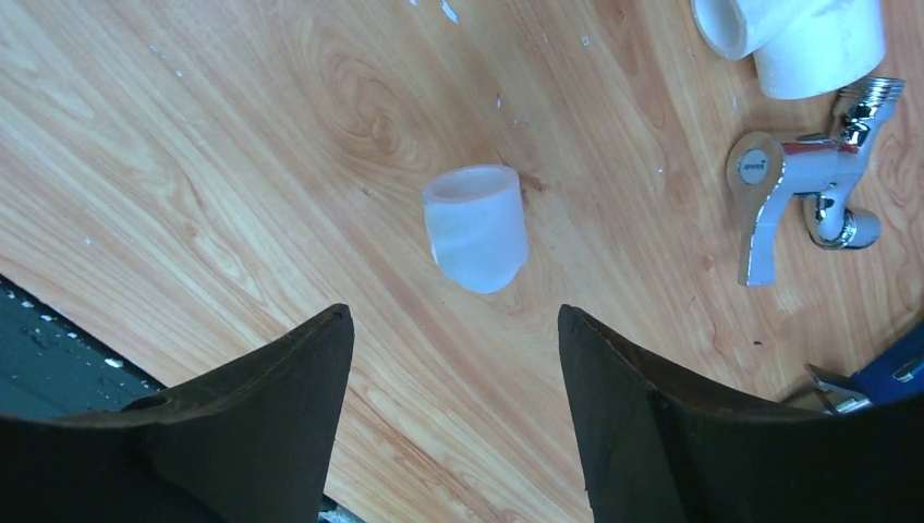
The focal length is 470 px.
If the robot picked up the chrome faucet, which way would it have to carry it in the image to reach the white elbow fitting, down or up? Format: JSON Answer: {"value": "up"}
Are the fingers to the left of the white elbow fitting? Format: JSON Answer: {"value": true}
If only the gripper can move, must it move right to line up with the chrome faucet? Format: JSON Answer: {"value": true}
